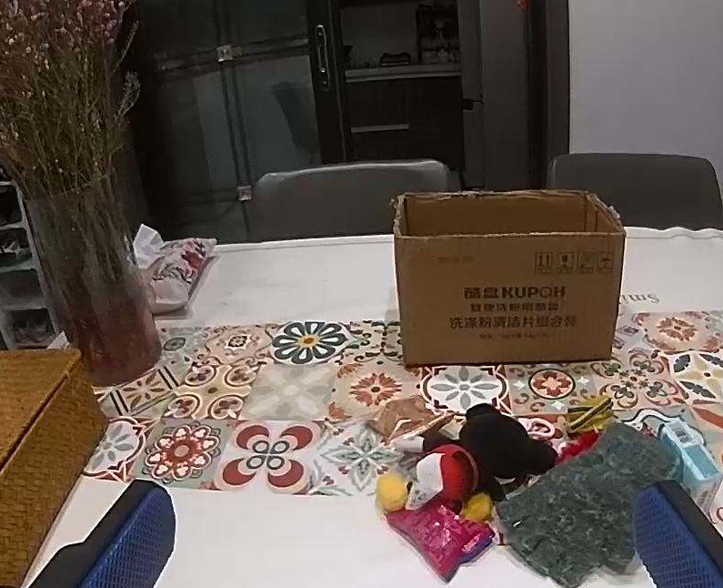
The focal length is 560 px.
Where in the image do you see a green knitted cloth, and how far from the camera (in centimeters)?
(577,513), 35.5 centimeters

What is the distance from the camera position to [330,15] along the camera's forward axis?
1.644 m

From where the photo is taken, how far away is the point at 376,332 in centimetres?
69.4

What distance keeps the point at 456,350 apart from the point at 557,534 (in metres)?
0.266

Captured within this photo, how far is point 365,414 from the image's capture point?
1.814ft

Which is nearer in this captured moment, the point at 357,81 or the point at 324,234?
the point at 324,234

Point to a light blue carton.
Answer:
(692, 469)

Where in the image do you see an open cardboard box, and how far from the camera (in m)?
(505,281), 0.549 m

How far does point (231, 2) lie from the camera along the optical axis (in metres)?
1.677

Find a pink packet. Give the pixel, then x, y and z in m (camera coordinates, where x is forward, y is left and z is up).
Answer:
[443, 534], at (0.382, -0.059, -0.177)

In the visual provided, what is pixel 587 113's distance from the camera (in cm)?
159.9

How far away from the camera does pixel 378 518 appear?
432mm

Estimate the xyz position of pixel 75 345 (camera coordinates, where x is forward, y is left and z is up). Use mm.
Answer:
(630, 356, -59)

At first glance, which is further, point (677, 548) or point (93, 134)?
point (93, 134)

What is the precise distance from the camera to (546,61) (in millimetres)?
1562

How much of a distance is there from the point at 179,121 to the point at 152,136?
12.9 centimetres

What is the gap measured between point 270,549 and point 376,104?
3.483 m

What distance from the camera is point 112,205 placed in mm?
604

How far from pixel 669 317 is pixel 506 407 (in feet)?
0.956

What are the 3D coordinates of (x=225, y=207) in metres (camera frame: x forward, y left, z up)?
(2.047, 0.510, 0.327)

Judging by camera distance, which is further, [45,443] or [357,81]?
[357,81]
